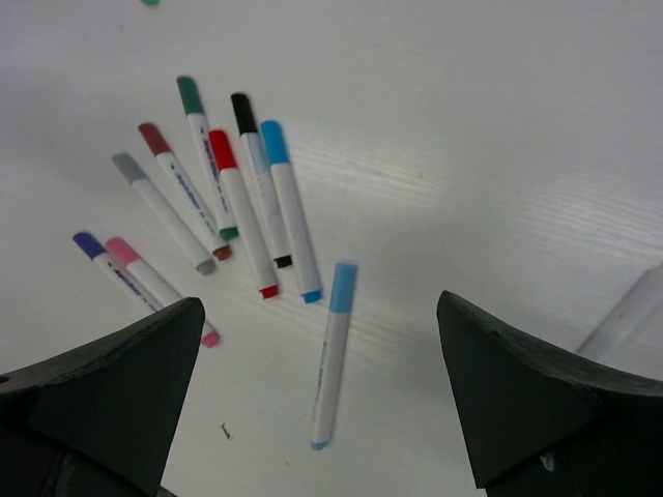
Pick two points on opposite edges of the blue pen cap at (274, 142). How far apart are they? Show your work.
Actual span ≈ 3.0 cm
Edges: (269, 120), (280, 163)
Span in the image = √((280 − 269)² + (163 − 120)²) = 44 px
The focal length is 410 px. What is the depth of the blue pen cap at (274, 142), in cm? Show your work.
Distance from the camera = focal length × actual span / span in the image = 410 × 3.0 / 44 = 28.0 cm
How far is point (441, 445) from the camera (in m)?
0.24
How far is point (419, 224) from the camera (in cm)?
23.9
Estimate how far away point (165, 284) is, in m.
0.31
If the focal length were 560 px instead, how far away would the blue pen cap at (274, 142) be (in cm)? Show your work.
Distance from the camera = focal length × actual span / span in the image = 560 × 3.0 / 44 = 38.2 cm
